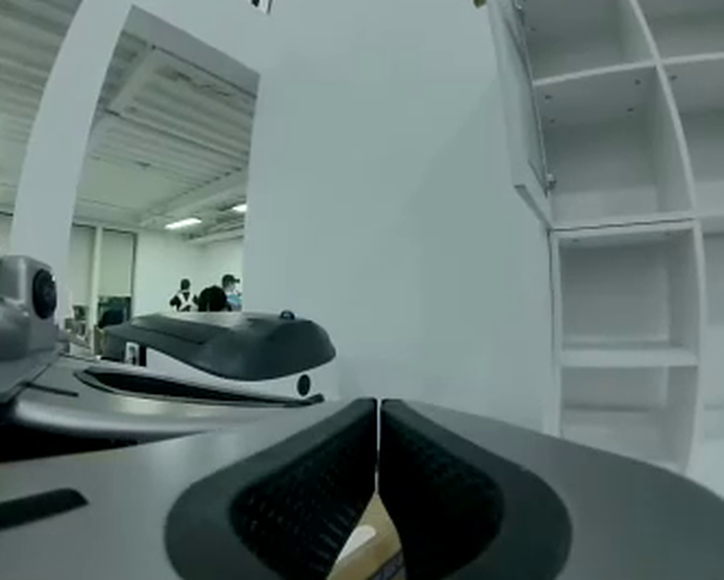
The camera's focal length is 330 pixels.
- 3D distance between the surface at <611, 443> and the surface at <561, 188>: 655 mm
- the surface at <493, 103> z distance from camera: 837 mm
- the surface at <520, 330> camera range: 808 mm
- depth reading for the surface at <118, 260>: 5407 mm
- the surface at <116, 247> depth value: 5365 mm
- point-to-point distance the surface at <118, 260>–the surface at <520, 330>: 6750 mm
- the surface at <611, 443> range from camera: 652 mm
